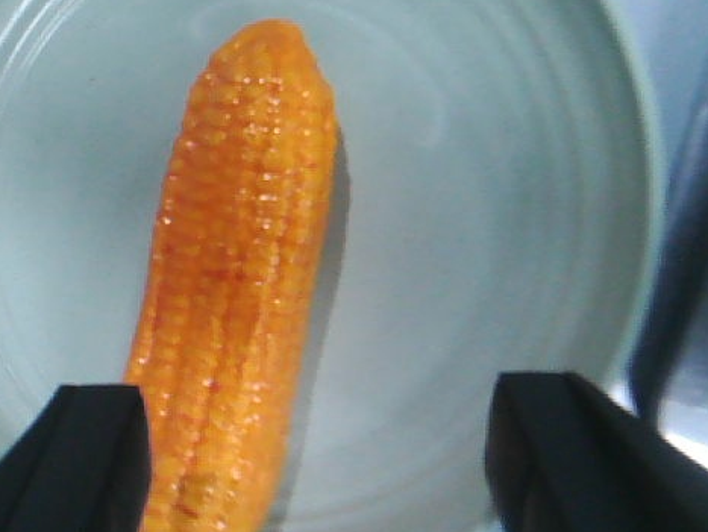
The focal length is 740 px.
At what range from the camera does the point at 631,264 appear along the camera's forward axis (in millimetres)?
173

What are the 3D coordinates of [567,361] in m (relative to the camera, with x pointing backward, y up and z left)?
(-0.185, -0.023, -0.051)

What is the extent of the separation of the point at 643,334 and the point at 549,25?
0.075m

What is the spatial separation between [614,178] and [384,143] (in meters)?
0.056

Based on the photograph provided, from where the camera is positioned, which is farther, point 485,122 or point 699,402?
point 485,122

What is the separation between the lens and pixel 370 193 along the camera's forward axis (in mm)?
197

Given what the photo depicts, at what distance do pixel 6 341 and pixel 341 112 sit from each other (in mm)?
115

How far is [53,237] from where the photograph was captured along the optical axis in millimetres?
208

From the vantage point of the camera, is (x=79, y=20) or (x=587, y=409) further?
(x=79, y=20)

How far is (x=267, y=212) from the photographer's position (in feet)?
0.546

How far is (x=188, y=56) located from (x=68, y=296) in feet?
0.248

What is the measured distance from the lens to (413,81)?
193 millimetres

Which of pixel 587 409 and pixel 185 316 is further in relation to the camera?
pixel 185 316

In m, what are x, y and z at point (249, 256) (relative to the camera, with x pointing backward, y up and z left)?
(-0.166, 0.002, 0.024)

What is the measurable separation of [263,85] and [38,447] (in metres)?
0.103

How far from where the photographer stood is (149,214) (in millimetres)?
204

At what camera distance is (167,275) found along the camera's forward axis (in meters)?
0.170

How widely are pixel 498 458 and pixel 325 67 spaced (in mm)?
119

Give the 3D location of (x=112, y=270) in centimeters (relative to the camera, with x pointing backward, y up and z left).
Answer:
(-20.6, -0.1, 6.8)

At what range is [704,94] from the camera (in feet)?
0.583

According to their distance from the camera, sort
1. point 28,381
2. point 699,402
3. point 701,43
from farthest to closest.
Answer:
point 28,381 > point 701,43 > point 699,402

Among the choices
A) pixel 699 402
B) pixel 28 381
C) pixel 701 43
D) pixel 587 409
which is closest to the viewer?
pixel 587 409

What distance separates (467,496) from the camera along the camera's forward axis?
0.618 ft
